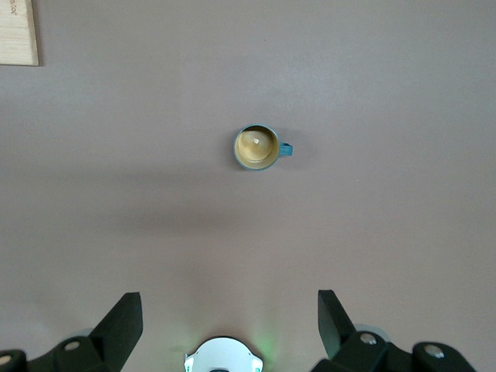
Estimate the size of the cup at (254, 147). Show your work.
Physical span ≈ 9.1 cm
Endpoints: (236, 158), (277, 135)
Span in pixels = √((277 − 236)² + (158 − 135)²) = 47 px
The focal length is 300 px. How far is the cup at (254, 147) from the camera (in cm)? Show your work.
Depth = focal length × physical span ÷ span in pixels = 300 × 9.1 ÷ 47 = 58.1 cm
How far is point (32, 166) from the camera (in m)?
0.631
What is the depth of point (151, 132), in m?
0.614
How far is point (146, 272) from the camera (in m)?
0.685
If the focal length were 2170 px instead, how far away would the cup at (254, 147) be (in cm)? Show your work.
Depth = focal length × physical span ÷ span in pixels = 2170 × 9.1 ÷ 47 = 420.1 cm
